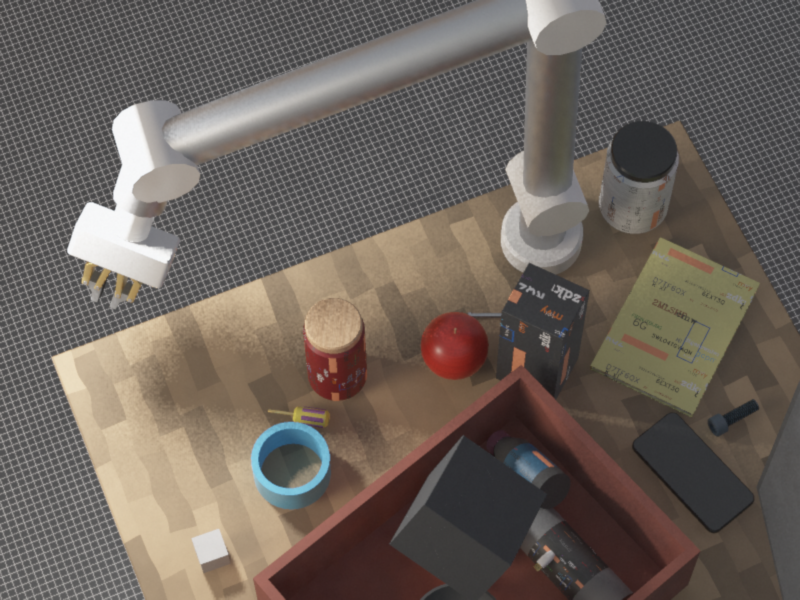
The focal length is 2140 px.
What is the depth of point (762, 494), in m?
2.415
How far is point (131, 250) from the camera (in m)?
2.390
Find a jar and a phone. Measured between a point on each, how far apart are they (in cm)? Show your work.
Jar: pixel (335, 349), depth ~ 246.1 cm
Phone: pixel (693, 472), depth ~ 254.4 cm
Offset across the image ~ 44.9 cm
Depth offset = 254.4 - 246.1 = 8.3 cm
Total distance = sqrt(offset across the image**2 + depth offset**2) = sqrt(44.9**2 + 8.3**2) = 45.7 cm
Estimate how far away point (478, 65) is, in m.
3.822
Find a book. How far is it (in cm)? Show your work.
Location: (675, 327)
Edges: (626, 300), (725, 351)
Size in the image = sqrt((725 - 626)**2 + (351 - 300)**2) = 111 px
Real size ~ 13.6 cm
Depth = focal length * real size / size in the image = 2140 * 13.6 / 111 = 262.2 cm
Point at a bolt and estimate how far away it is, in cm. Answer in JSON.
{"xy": [731, 417], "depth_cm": 256.3}
